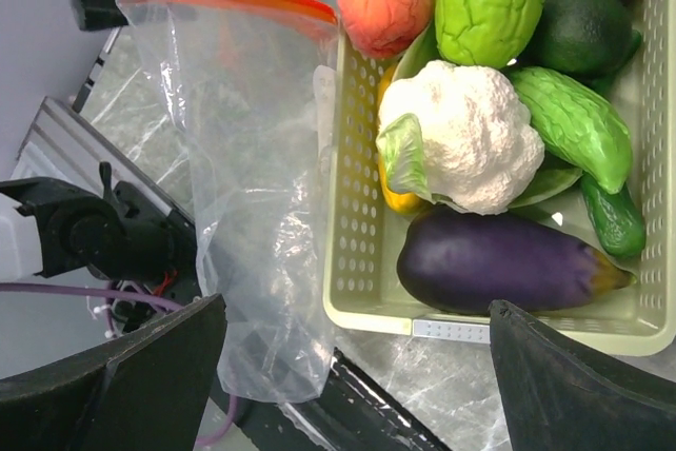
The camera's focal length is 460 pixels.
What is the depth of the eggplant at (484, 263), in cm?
29.3
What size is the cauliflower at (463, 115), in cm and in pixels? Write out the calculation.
True size: about 8.2 cm
Opposite edges: (451, 204), (471, 67)
Size in pixels = sqrt((471 - 451)^2 + (204 - 67)^2) = 138 px
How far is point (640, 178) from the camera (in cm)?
30.6
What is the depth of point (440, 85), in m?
0.268
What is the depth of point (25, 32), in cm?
53.2
